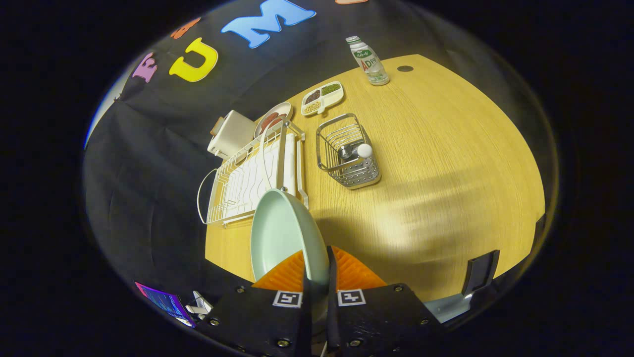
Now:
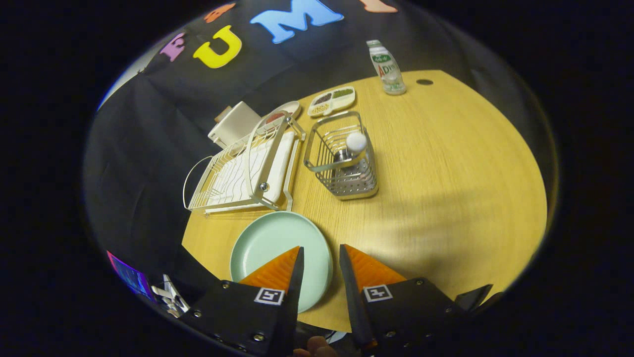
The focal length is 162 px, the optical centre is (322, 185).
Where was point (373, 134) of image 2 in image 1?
[367, 125]
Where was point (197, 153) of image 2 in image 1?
[199, 168]
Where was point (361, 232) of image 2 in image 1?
[374, 214]
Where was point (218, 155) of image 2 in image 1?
[222, 167]
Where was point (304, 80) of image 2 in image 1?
[288, 80]
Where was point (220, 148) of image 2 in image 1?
[221, 160]
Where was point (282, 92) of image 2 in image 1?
[269, 95]
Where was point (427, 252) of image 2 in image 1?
[432, 223]
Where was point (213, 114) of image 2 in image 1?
[205, 127]
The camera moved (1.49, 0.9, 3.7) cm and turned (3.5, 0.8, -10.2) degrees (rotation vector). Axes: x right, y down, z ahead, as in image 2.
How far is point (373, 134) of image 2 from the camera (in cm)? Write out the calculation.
In image 1: (367, 125)
Lens distortion: too large to triangulate
Depth by eye ≈ 29.7 cm
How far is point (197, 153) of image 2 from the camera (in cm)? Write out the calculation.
In image 1: (199, 168)
Lens distortion: too large to triangulate
Depth by eye ≈ 85.3 cm
